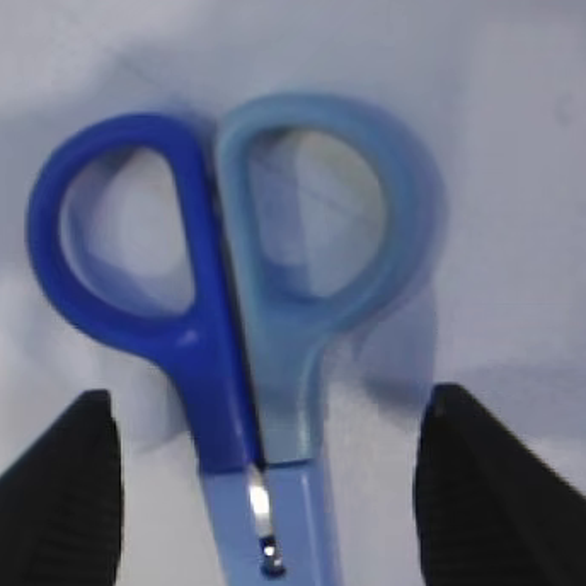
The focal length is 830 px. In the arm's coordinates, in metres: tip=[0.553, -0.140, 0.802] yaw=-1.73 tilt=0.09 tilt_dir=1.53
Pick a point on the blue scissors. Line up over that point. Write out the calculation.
Blue scissors: pixel (235, 353)
Where the gripper would land: (265, 404)
Offset right in the picture ~ -0.004 m
Offset up in the picture ~ 0.008 m
Picture right, in the arm's axes = (cos(yaw), sin(yaw)) = (cos(-1.73), sin(-1.73)) = (-0.159, -0.987)
Picture up, in the arm's axes = (-sin(yaw), cos(yaw)) = (0.987, -0.159)
Move = offset right * picture right + offset up * picture up = -0.004 * (-0.159, -0.987) + 0.008 * (0.987, -0.159) = (0.009, 0.003) m
Goal = tip + move = (0.553, -0.140) + (0.009, 0.003) = (0.562, -0.137) m
Length of the move = sqrt(0.009**2 + 0.003**2) = 0.009 m
Lined up before the move (within 0.02 m)? 0.009 < 0.02, so yes
